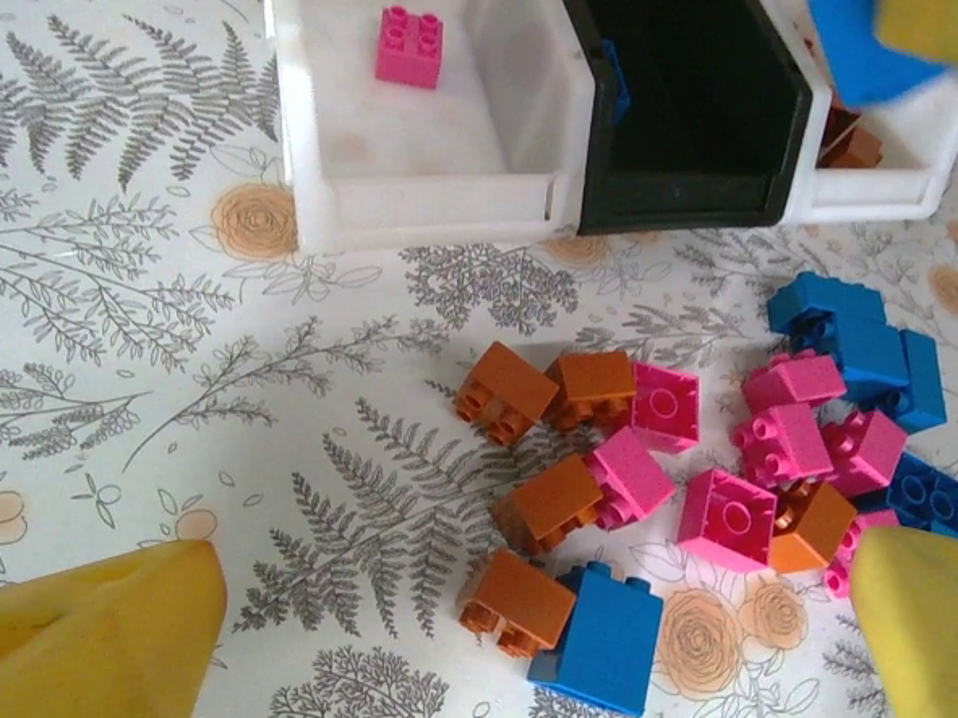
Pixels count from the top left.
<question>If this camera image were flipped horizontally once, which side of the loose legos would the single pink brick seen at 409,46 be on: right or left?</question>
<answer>Right</answer>
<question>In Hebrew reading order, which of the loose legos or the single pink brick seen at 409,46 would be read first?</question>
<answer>The loose legos</answer>
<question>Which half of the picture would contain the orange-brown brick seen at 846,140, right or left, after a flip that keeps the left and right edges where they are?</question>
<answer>Right</answer>
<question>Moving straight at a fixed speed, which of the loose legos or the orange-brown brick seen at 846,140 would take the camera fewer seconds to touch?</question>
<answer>The loose legos</answer>
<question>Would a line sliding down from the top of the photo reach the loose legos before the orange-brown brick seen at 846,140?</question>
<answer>No</answer>
